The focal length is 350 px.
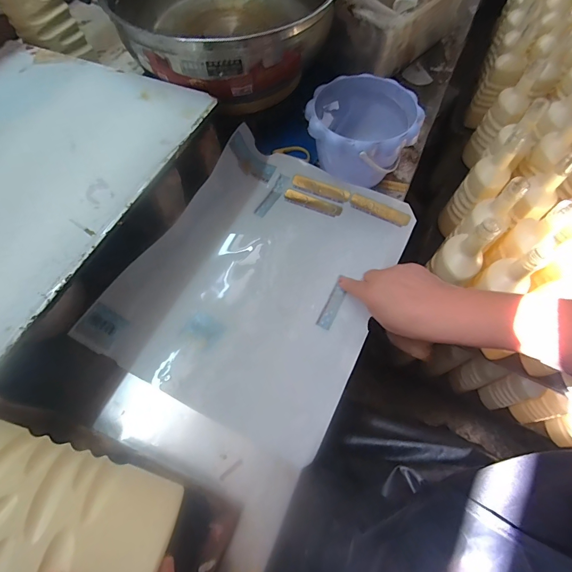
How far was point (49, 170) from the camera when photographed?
16.12 inches

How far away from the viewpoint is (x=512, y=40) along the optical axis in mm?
858

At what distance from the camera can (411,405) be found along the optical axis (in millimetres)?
848

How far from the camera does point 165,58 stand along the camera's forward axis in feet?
1.439

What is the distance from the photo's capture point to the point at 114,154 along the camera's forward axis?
1.361 feet

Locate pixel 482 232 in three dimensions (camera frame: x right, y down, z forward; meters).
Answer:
(0.289, -0.079, 0.510)

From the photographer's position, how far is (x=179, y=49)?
0.426m

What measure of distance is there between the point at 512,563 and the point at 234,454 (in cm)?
26.9

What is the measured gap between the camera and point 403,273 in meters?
0.391

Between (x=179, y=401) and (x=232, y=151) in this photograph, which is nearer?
(x=179, y=401)

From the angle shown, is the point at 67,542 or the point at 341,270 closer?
the point at 67,542

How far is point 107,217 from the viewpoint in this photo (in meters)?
0.376

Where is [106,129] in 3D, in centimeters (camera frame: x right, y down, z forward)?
(-22.6, -19.7, 43.7)

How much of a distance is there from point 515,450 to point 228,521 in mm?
972

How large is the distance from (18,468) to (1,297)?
0.573 ft

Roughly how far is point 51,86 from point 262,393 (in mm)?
510

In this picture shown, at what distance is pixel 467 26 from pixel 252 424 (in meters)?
0.951

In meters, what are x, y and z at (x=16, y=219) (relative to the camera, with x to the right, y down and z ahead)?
(-0.298, -0.074, 0.383)

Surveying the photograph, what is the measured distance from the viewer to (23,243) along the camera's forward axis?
369 mm

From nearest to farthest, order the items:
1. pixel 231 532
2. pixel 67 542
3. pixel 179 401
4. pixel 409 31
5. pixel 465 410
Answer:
1. pixel 67 542
2. pixel 231 532
3. pixel 179 401
4. pixel 409 31
5. pixel 465 410

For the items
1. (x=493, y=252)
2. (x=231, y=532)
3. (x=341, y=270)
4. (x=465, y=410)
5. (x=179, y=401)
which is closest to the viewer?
(x=231, y=532)

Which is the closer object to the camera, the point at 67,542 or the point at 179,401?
the point at 67,542

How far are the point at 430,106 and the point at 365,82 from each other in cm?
19.4
